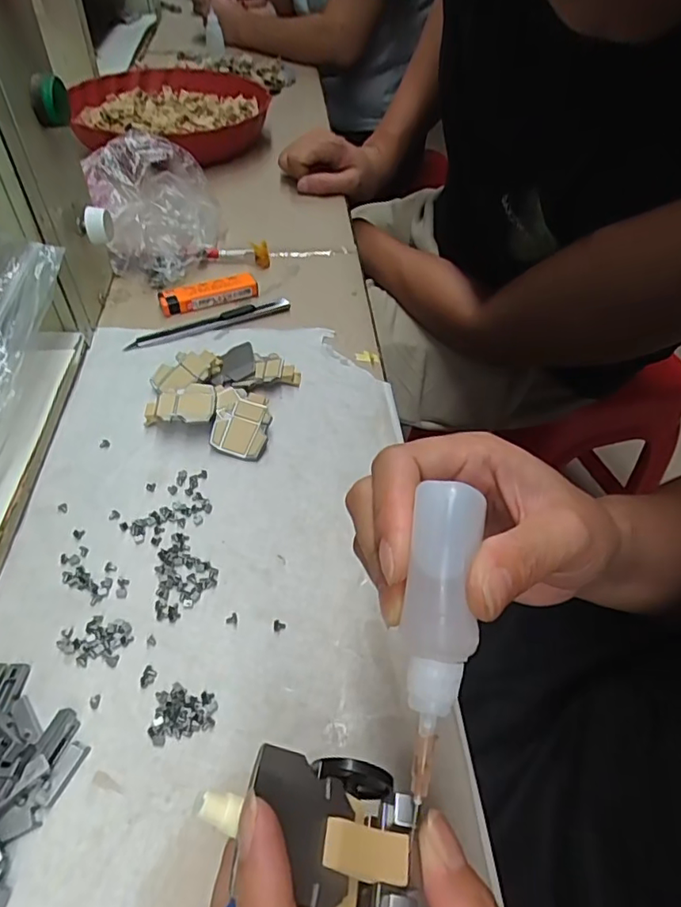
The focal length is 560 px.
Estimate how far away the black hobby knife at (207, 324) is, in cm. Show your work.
Edges: (123, 349), (290, 303)
Actual size across the view: about 13.5 cm
Size in the image = sqrt((290 - 123)^2 + (349 - 303)^2) = 173 px
Distance from the camera = focal length * actual size / size in the image = 560 * 13.5 / 173 = 43.7 cm
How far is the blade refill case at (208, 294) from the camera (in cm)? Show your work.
Edges: (159, 305), (257, 283)
Actual size across the view: about 8.3 cm
Size in the image = sqrt((257 - 159)^2 + (305 - 283)^2) = 100 px
Distance from the camera = focal length * actual size / size in the image = 560 * 8.3 / 100 = 46.5 cm
